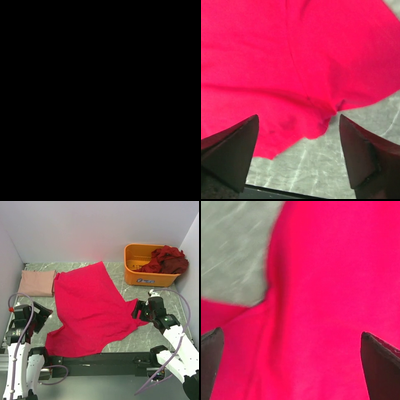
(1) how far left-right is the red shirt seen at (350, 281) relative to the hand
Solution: Right by 8.3 centimeters
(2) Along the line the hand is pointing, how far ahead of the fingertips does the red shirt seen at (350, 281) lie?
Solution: 19.4 centimeters
